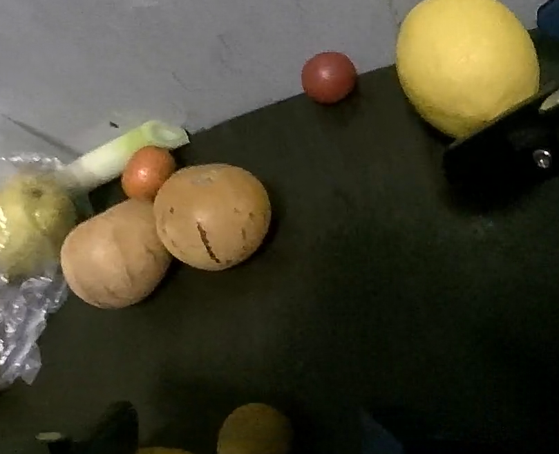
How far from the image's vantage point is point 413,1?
206 millimetres

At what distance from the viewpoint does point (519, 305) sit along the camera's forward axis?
0.157 metres

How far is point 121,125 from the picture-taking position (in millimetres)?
268

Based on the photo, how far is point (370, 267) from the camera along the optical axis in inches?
7.46

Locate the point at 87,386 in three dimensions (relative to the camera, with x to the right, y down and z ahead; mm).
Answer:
(-92, 76, 225)

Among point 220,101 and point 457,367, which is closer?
point 457,367

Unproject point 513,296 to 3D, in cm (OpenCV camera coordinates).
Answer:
(8.0, 2.2, 16.0)

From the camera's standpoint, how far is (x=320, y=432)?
0.550ft

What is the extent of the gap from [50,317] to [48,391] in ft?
0.140

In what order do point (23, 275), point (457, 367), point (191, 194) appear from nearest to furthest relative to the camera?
point (457, 367) → point (191, 194) → point (23, 275)

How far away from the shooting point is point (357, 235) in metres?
0.198

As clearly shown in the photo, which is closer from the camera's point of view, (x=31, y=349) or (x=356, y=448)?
(x=356, y=448)

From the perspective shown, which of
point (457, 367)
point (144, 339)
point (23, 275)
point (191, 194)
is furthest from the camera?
point (23, 275)

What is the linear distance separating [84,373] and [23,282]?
6.3 cm

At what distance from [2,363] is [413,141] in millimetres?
236

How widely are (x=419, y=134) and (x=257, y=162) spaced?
0.253 feet

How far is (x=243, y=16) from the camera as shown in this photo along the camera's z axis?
0.701 ft

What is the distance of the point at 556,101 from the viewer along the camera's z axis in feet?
0.307

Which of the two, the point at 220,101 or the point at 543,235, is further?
the point at 220,101

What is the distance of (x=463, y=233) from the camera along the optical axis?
0.586 ft

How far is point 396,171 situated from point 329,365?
82 mm

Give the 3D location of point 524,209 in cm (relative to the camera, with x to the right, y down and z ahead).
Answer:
(8.9, -0.8, 17.2)
